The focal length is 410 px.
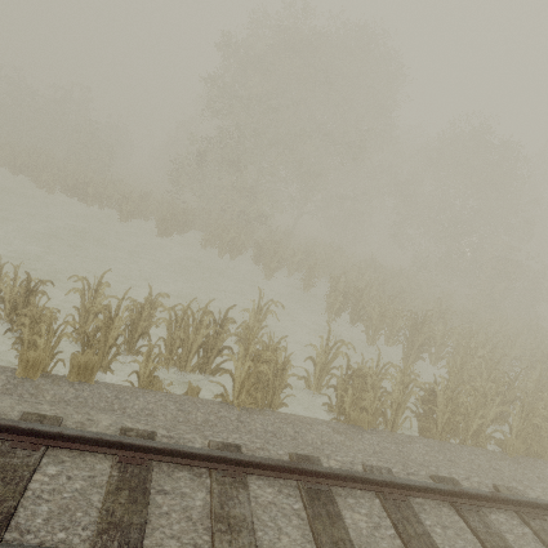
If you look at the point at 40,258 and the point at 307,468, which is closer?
the point at 307,468

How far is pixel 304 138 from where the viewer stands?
21.8 meters

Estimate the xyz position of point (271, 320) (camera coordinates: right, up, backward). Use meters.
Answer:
(-0.08, -1.55, -14.89)

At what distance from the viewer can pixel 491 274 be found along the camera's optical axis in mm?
23283

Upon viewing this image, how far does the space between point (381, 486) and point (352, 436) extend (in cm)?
150

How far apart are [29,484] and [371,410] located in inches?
260

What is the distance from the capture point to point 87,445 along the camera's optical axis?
17.4ft

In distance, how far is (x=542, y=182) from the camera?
34464mm

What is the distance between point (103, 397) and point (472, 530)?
563 centimetres

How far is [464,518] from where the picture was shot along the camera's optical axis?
633 centimetres

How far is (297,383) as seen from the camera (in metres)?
11.1

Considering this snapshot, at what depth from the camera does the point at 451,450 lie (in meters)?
8.49

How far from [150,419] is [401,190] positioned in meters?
25.5

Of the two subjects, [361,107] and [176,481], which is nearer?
[176,481]

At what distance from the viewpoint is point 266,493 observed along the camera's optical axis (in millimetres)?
5632

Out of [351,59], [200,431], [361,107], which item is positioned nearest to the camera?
[200,431]

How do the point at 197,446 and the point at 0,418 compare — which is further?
the point at 197,446

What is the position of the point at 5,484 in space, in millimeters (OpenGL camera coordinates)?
(-2753, -2120, -4503)

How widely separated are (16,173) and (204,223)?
11766 mm

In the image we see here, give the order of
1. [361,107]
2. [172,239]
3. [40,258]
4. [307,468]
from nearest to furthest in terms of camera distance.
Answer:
[307,468] → [40,258] → [172,239] → [361,107]

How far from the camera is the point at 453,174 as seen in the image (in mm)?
26454
